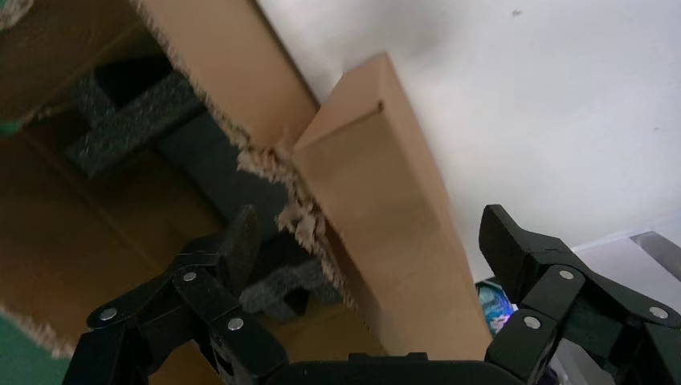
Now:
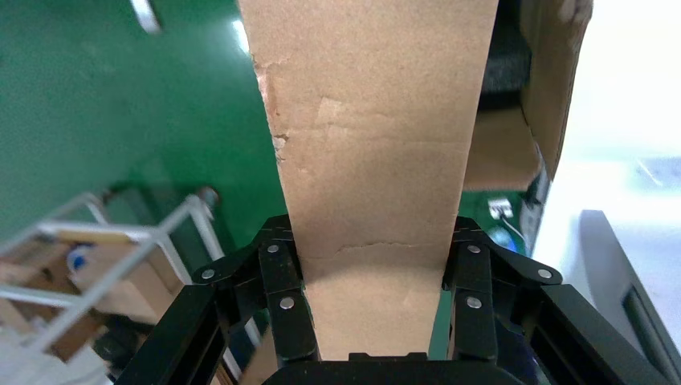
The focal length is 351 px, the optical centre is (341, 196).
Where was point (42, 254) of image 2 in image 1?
out of view
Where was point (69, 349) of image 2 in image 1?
out of view
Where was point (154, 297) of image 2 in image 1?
out of view
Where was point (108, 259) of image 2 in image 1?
out of view
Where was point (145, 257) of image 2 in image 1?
out of view
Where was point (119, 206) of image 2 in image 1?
out of view
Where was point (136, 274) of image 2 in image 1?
out of view
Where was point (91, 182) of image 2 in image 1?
out of view
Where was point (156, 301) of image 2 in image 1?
out of view
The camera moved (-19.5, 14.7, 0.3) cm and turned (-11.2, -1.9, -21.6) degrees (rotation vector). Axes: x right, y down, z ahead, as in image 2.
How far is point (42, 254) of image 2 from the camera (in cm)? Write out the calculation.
Same point in image 1: out of view, so can't triangulate
Estimated depth ≈ 131.2 cm
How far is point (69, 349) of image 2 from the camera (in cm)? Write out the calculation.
Same point in image 1: out of view, so can't triangulate
Estimated depth ≈ 134.9 cm
